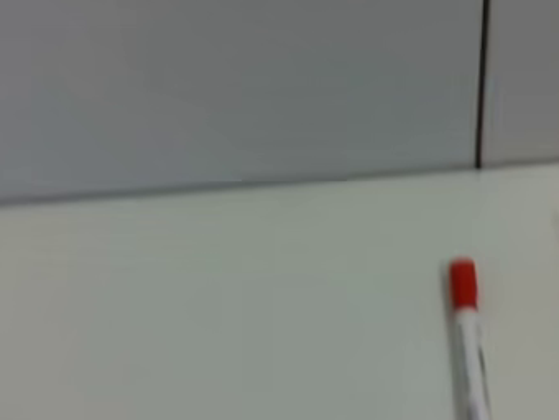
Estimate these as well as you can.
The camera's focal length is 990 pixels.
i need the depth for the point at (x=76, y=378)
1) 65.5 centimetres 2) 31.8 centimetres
1)
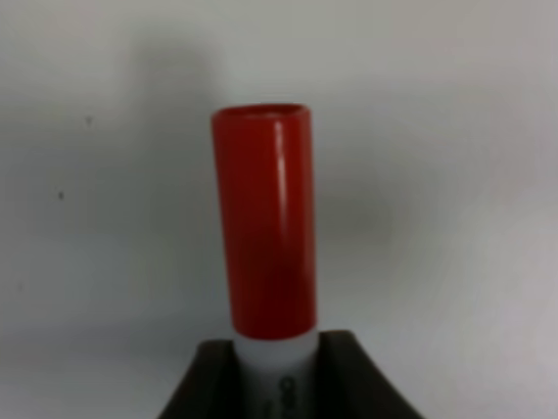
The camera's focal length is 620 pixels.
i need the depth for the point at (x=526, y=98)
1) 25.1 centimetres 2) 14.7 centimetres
2)
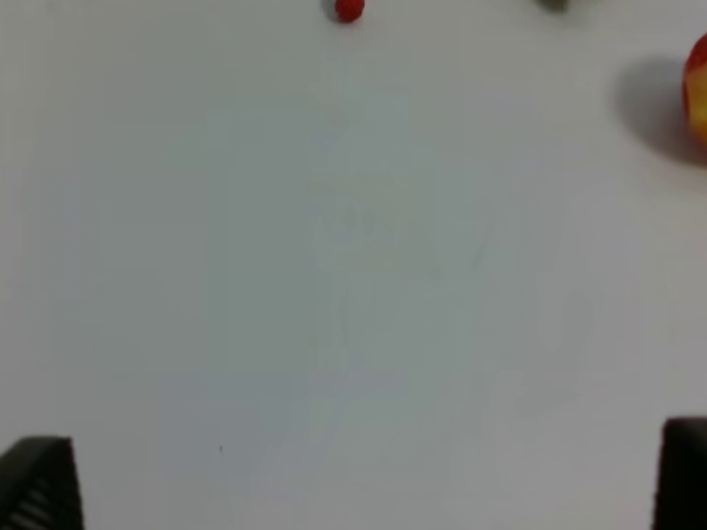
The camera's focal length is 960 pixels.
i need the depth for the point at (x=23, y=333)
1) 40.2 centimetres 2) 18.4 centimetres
1)
